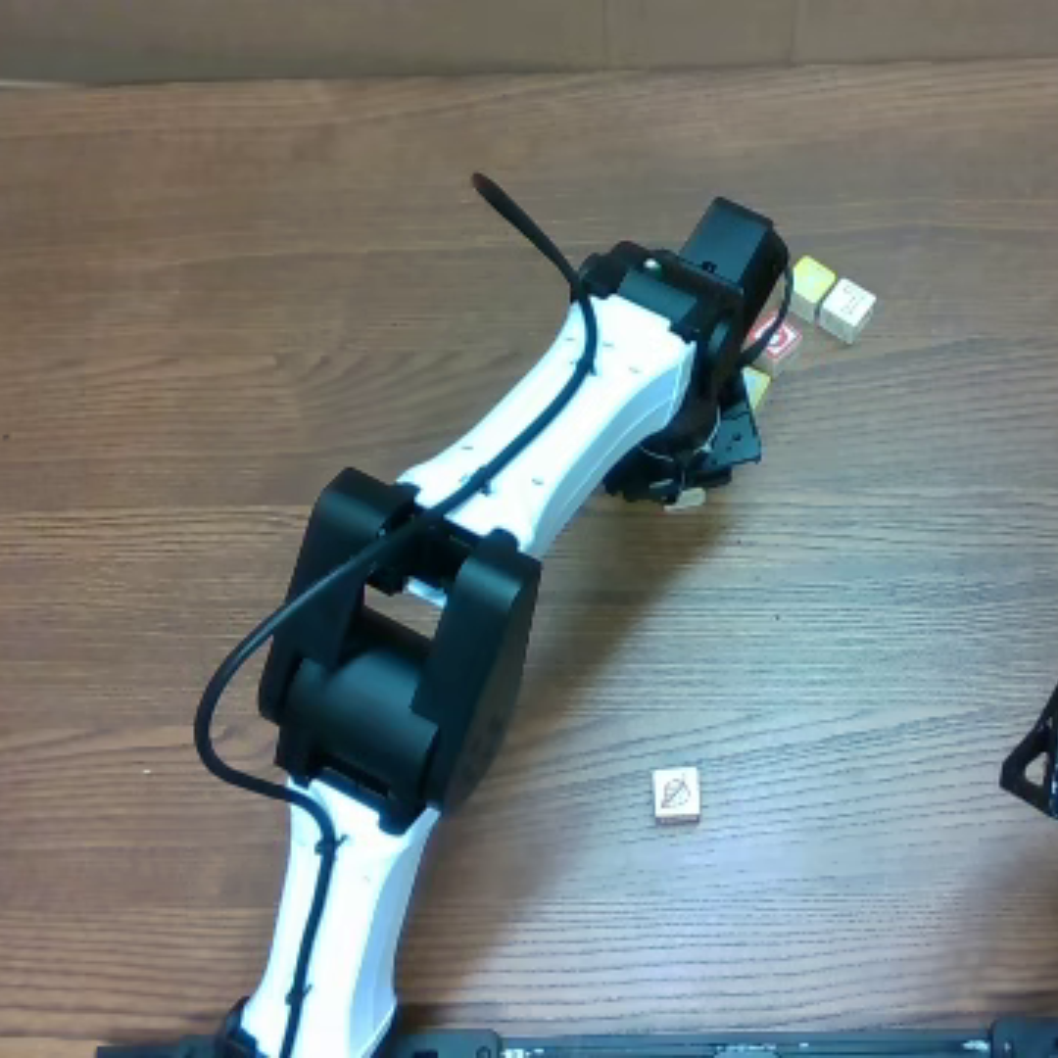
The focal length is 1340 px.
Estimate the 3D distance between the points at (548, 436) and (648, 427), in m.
0.09
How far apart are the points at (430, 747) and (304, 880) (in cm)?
11.9
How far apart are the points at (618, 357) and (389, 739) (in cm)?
20.4
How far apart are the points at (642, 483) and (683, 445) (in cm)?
5.1
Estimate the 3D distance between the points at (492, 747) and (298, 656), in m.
0.09
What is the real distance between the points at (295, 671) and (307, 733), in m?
0.03
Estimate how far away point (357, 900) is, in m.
0.60
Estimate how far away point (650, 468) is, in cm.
83.5
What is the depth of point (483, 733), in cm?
55.0
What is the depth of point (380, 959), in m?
0.66
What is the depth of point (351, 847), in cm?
57.9
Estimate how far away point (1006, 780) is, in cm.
66.0
